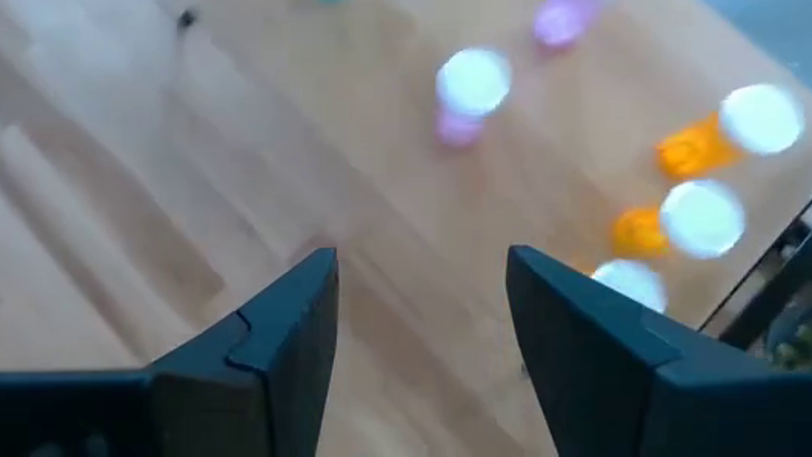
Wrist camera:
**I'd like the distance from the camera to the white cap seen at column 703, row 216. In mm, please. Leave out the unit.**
181

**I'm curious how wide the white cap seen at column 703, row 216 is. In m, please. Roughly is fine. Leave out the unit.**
0.03

